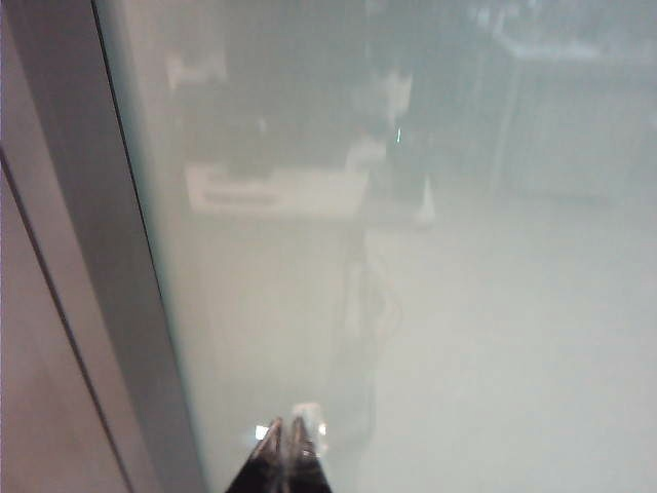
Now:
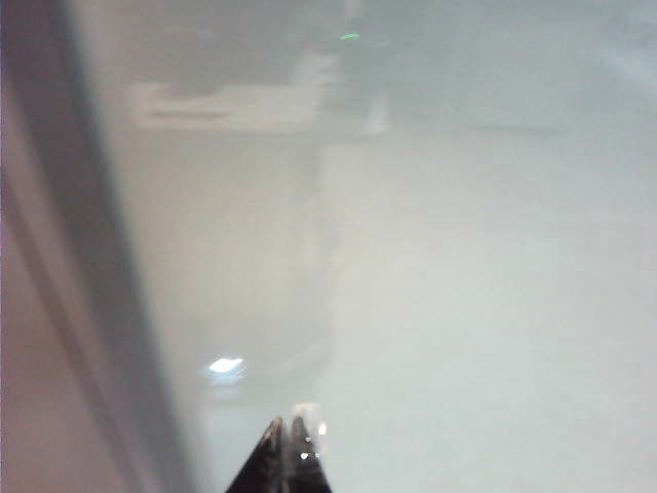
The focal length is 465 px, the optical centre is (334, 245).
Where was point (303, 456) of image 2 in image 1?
on the gripper
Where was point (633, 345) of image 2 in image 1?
out of view
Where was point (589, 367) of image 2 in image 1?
out of view
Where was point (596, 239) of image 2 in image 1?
out of view
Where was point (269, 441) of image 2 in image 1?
on the gripper
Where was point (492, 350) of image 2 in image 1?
out of view
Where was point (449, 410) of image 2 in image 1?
out of view
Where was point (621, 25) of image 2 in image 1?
out of view
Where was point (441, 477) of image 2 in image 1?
out of view
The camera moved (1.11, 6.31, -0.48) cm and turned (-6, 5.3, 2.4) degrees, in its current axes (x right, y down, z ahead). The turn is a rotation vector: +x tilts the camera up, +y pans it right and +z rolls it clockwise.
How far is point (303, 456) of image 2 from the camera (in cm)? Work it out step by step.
In image 1: it moves with the camera, so can't triangulate
Estimated depth ≈ 8.3 cm
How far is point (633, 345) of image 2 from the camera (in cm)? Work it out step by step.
In image 1: out of view, so can't triangulate
Estimated depth ≈ 41.1 cm
